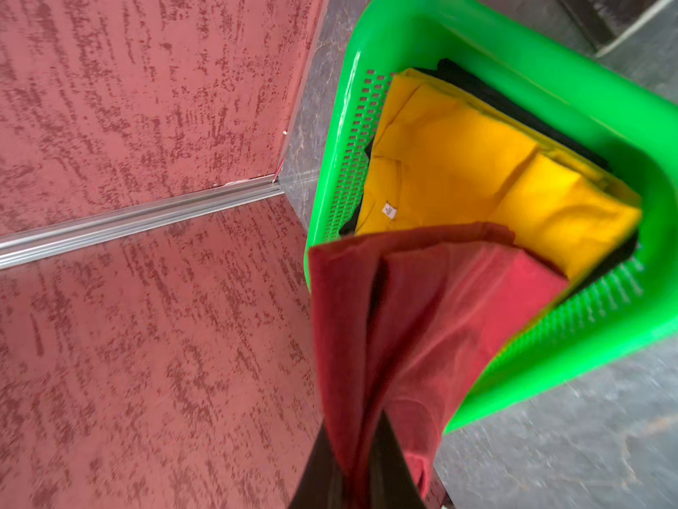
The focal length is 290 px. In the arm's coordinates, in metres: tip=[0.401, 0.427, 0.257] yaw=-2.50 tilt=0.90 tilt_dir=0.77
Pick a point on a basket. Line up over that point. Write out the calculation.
Basket: pixel (661, 151)
Going straight down, the gripper lands at: (573, 236)
Gap right in the image ≈ 0.024 m
Gap up in the image ≈ 0.061 m
Image right, in the arm's axes = (cos(yaw), sin(yaw)) = (cos(-2.50), sin(-2.50)) = (-0.801, -0.598)
Image up, in the arm's axes = (-sin(yaw), cos(yaw)) = (0.598, -0.801)
Move = gap right · image right + gap up · image up = 0.024 · (-0.801, -0.598) + 0.061 · (0.598, -0.801) = (0.017, -0.063) m
Goal = tip + move = (0.401, 0.427) + (0.017, -0.063) = (0.418, 0.364) m
Length of the move = √(0.017² + (-0.063)²) = 0.065 m
Lined up already (within 0.02 m)? 0.065 ≥ 0.02, so no
